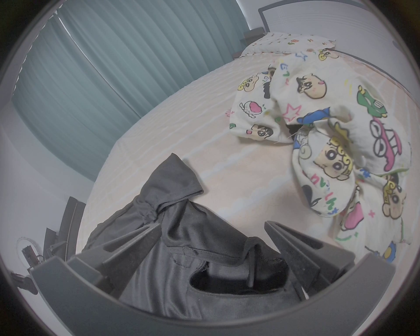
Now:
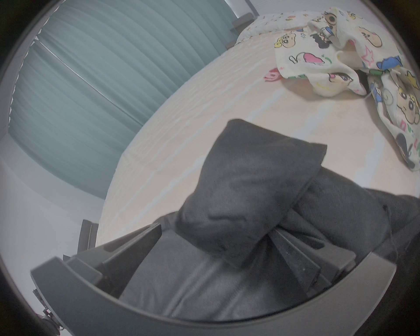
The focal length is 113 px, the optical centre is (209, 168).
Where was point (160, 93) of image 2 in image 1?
[162, 90]
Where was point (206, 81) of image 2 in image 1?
[196, 96]
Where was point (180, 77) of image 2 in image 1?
[183, 77]
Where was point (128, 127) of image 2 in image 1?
[126, 117]
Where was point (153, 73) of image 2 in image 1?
[158, 70]
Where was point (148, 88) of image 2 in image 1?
[151, 83]
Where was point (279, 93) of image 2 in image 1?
[227, 130]
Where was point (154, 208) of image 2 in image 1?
[134, 194]
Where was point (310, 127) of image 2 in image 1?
[227, 163]
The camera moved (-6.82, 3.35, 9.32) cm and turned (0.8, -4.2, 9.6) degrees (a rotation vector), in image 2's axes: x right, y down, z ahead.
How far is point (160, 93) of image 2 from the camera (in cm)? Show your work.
In image 1: (162, 90)
Lens distortion: too large to triangulate
Depth by eye ≈ 102.0 cm
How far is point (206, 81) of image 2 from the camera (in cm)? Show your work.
In image 1: (196, 96)
Lens distortion: too large to triangulate
Depth by eye ≈ 39.4 cm
